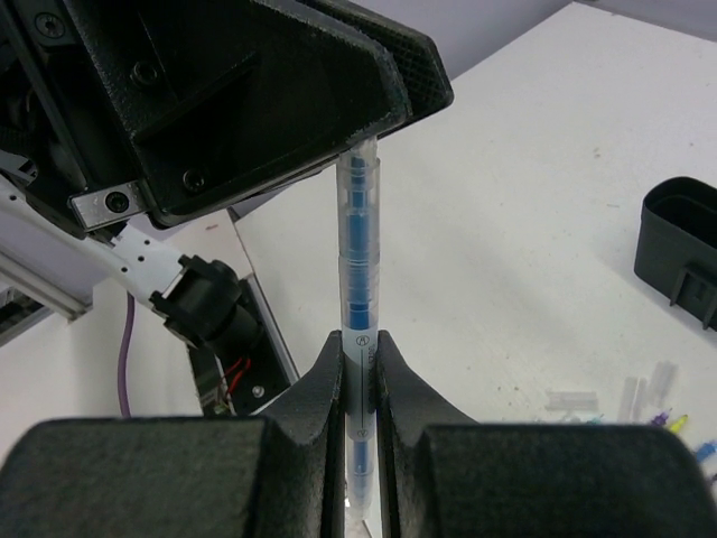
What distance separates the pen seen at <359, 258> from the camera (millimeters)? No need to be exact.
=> 104
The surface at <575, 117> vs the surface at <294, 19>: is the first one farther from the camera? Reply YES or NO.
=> YES
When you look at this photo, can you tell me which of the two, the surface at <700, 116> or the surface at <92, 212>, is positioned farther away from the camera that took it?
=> surface at <700, 116>
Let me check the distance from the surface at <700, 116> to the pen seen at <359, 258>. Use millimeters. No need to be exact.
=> 613
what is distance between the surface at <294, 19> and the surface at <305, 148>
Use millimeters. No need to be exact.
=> 24
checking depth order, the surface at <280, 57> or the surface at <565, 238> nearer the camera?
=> surface at <280, 57>
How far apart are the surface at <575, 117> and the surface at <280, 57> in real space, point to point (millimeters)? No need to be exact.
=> 619
